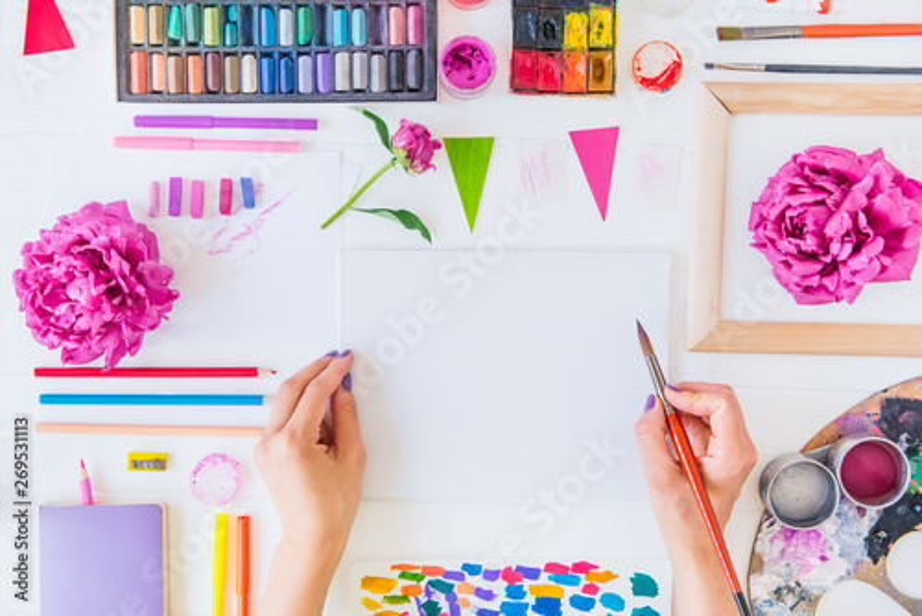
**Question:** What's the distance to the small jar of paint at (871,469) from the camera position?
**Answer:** 71.0 centimetres

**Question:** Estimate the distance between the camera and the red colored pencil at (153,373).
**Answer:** 73.0 centimetres

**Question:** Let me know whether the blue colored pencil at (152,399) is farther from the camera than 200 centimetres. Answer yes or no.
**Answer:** No

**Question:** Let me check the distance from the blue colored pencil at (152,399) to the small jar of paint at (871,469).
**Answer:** 52.4 centimetres

